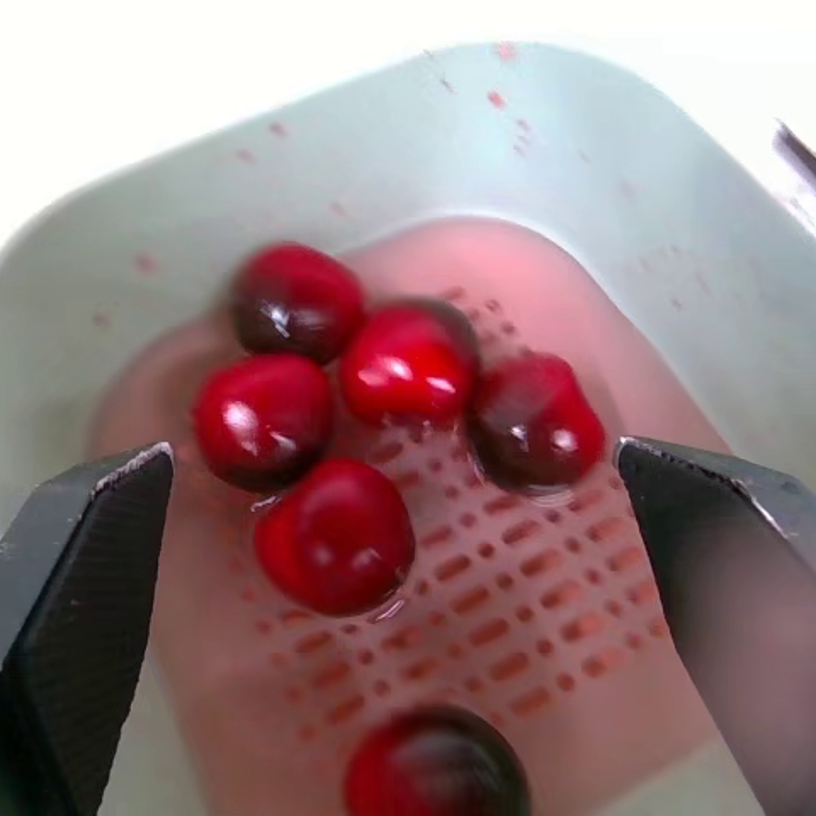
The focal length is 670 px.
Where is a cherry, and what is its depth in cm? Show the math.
Location: (334, 544)
Opposite edges: (284, 592), (397, 492)
Size in pixels = sqrt((397 - 284)^2 + (592 - 492)^2) = 151 px
Physical size: about 2.9 cm
Distance = focal length * physical size / size in pixels = 670 * 2.9 / 151 = 12.9 cm
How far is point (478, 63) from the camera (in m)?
0.14
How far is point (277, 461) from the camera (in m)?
0.14
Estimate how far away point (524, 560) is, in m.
0.14
